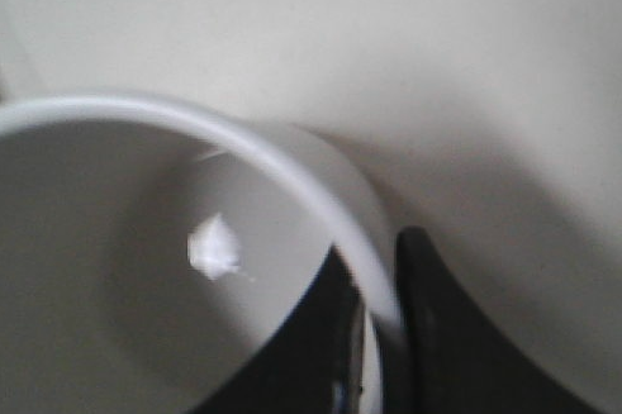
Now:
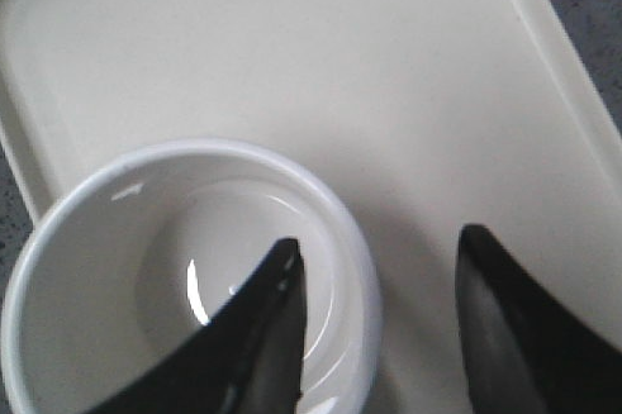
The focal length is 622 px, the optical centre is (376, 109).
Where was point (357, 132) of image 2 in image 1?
[389, 34]
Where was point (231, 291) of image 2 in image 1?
[251, 269]
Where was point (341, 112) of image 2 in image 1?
[363, 10]
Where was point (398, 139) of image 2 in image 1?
[448, 34]
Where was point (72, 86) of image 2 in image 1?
[43, 41]
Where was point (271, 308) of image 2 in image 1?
on the gripper
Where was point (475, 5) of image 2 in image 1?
out of view
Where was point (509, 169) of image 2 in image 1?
out of view
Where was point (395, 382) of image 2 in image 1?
hidden
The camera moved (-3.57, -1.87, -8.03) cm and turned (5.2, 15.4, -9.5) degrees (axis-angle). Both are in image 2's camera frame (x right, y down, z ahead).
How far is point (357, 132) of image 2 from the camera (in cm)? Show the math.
Same point in image 1: (389, 34)
Lens distortion: small
Without the rotation = (389, 34) rotated by (-5.2, -15.4, 9.5) degrees = (228, 79)
Shift in x = 228 - 357 = -129 px
Pixels from centre = 228 - 376 = -148 px
Depth = (focal length * move right - pixels from centre * move ahead) / shift = (622 * (-3.57) - (-148) * (-8.03)) / (-129) = (-2220.54 - 1188.44) / (-129) = -3408.98 / (-129) = 26.4 cm
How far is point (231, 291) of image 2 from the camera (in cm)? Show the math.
Same point in image 1: (251, 269)
Lens distortion: small
Without the rotation = (251, 269) rotated by (-5.2, -15.4, 9.5) degrees = (22, 310)
Shift in x = 22 - 231 = -209 px
Pixels from centre = 22 - 376 = -354 px
Depth = (focal length * move right - pixels from centre * move ahead) / shift = (622 * (-3.57) - (-354) * (-8.03)) / (-209) = (-2220.54 - 2842.62) / (-209) = -5063.16 / (-209) = 24.2 cm
